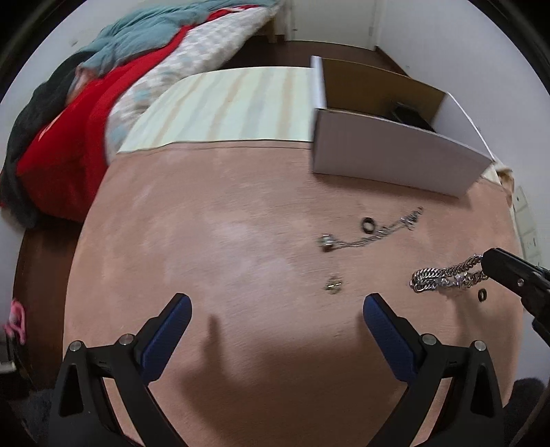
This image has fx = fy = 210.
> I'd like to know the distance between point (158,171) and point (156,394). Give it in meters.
Around 0.219 meters.
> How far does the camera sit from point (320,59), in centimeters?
I'd say 16.7 centimeters.
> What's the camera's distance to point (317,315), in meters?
It's about 0.139 meters away.
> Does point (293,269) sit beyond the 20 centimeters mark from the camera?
no
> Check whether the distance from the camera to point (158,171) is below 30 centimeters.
yes
